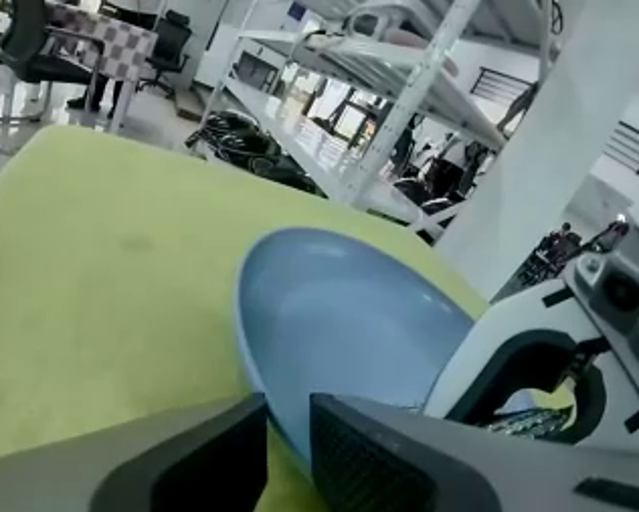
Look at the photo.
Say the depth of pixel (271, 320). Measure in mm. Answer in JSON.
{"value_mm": 184}

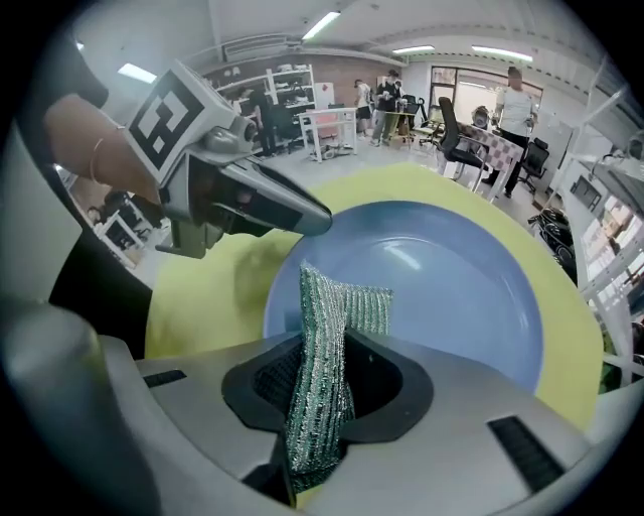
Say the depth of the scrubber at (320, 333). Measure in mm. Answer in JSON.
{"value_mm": 99}

